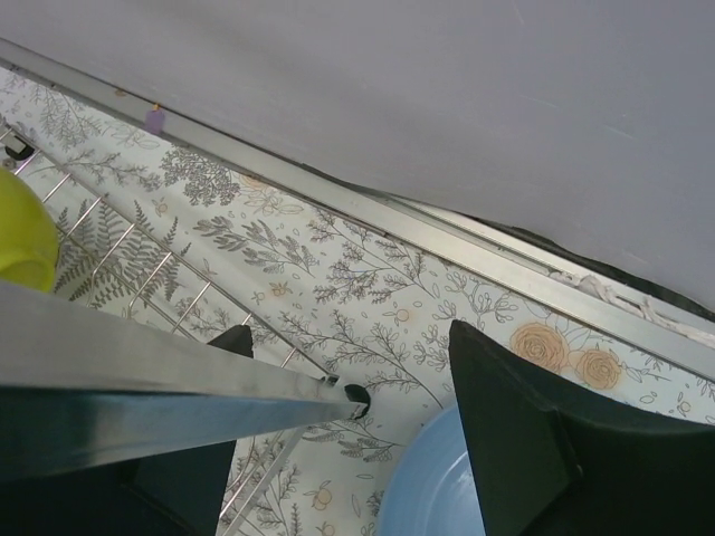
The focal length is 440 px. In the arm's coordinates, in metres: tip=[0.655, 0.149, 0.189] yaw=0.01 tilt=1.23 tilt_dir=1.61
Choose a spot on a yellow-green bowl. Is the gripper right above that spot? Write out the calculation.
Yellow-green bowl: pixel (28, 233)
Where the gripper would land: (376, 383)
Gap right in the picture ~ -0.209 m
Gap up in the picture ~ 0.080 m
Picture right, in the arm's axes = (cos(yaw), sin(yaw)) = (cos(0.01), sin(0.01)) = (1.000, 0.010)
Picture up, in the arm's axes = (-sin(yaw), cos(yaw)) = (-0.010, 1.000)
Move = gap right * picture right + gap up * picture up = -0.209 * (1.000, 0.010) + 0.080 * (-0.010, 1.000) = (-0.210, 0.078) m
Target = tip + move = (0.655, 0.149) + (-0.210, 0.078) = (0.445, 0.227) m
Length of the move = sqrt((-0.210)**2 + 0.078**2) = 0.224 m
Lined up (within 0.02 m)? 0.224 >= 0.02, so no
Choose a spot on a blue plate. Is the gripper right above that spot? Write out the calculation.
Blue plate: pixel (430, 496)
Where the gripper would land: (376, 383)
Gap right in the picture ~ 0.033 m
Gap up in the picture ~ -0.070 m
Picture right, in the arm's axes = (cos(yaw), sin(yaw)) = (cos(0.01), sin(0.01)) = (1.000, 0.010)
Picture up, in the arm's axes = (-sin(yaw), cos(yaw)) = (-0.010, 1.000)
Move = gap right * picture right + gap up * picture up = 0.033 * (1.000, 0.010) + (-0.070) * (-0.010, 1.000) = (0.034, -0.070) m
Target = tip + move = (0.655, 0.149) + (0.034, -0.070) = (0.689, 0.079) m
Length of the move = sqrt(0.034**2 + (-0.070)**2) = 0.078 m
Lined up (within 0.02 m)? 0.078 >= 0.02, so no
